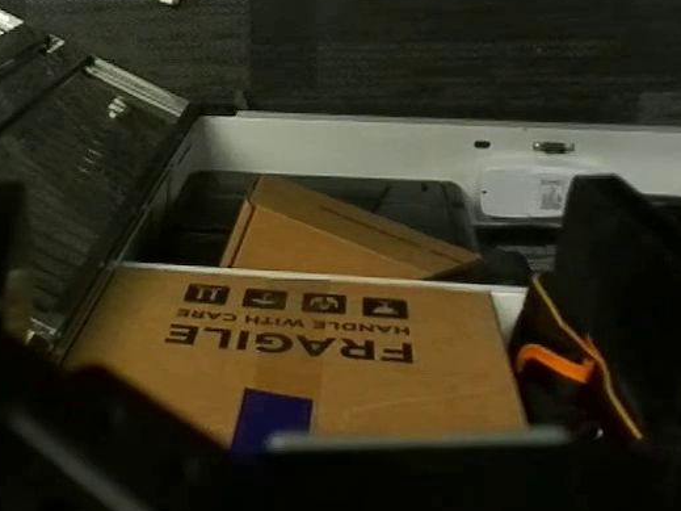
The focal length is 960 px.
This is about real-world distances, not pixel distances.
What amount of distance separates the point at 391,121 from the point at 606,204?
3.495 feet

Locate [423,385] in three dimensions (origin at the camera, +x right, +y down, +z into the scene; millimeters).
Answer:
(53, 87, 684)

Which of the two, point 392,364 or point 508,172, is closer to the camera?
point 392,364

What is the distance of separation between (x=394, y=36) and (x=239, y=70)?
20.9 centimetres

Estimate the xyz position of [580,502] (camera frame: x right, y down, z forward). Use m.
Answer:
(0.021, 0.022, 0.095)

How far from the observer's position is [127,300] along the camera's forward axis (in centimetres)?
75.0

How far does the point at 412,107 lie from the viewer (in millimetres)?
1326

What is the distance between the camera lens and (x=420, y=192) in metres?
1.18

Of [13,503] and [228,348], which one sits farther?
[228,348]

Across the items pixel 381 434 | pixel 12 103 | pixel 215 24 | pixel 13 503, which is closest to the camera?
pixel 13 503

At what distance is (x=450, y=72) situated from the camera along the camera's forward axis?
1.31 meters

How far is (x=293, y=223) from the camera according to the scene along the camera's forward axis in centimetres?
92.7

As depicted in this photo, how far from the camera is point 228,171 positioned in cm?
120.4

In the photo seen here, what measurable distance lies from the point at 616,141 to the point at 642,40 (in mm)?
159

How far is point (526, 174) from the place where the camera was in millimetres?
1182

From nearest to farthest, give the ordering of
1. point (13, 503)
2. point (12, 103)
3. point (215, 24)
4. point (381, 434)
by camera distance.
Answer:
point (13, 503)
point (381, 434)
point (12, 103)
point (215, 24)

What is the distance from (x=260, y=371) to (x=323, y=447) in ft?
1.92

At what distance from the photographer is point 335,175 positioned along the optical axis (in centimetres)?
122.4

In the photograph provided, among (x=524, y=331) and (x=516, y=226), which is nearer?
(x=524, y=331)

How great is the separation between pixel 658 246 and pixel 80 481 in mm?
92

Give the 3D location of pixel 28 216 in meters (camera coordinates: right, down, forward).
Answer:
(-0.250, -0.031, 0.747)

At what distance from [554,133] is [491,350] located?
22.03 inches

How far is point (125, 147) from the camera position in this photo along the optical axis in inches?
37.93
